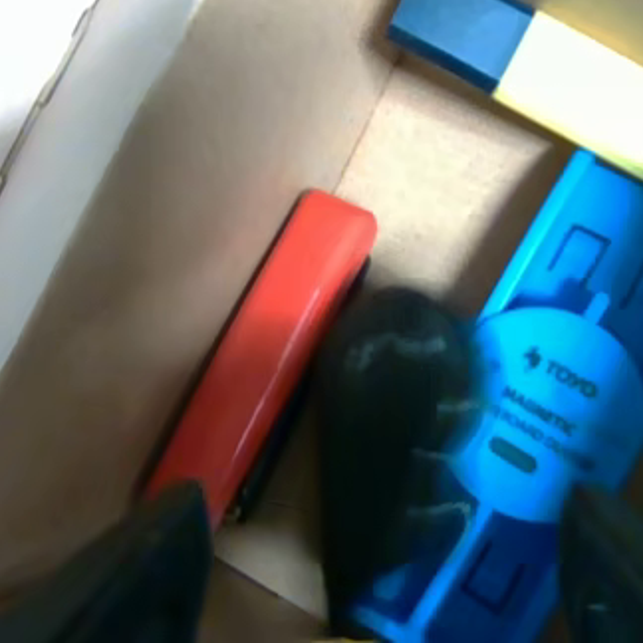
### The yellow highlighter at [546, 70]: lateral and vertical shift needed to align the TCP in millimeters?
Right 45 mm and up 49 mm.

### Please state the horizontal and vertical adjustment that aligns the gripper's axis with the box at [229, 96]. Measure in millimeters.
Left 31 mm and up 48 mm.

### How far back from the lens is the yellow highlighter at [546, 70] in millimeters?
168 mm.

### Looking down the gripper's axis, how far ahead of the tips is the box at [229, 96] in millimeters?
72 mm.

